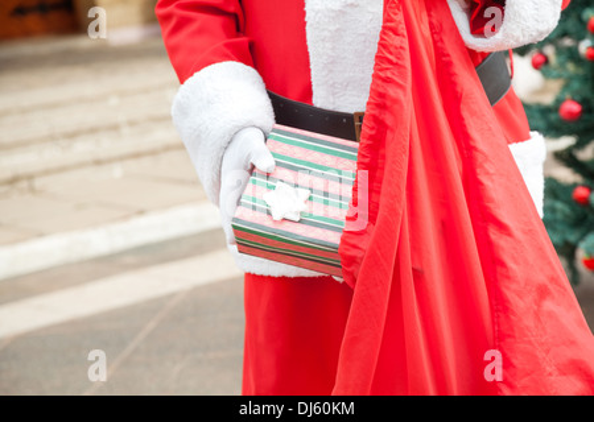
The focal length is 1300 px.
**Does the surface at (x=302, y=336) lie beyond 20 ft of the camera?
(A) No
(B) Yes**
A

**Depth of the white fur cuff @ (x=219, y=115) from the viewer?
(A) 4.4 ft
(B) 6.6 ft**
B

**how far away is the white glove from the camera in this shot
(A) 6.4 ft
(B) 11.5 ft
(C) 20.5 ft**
A

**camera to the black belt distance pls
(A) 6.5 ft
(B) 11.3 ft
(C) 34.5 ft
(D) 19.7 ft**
A

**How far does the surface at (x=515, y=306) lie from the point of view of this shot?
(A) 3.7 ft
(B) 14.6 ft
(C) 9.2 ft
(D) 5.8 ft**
D

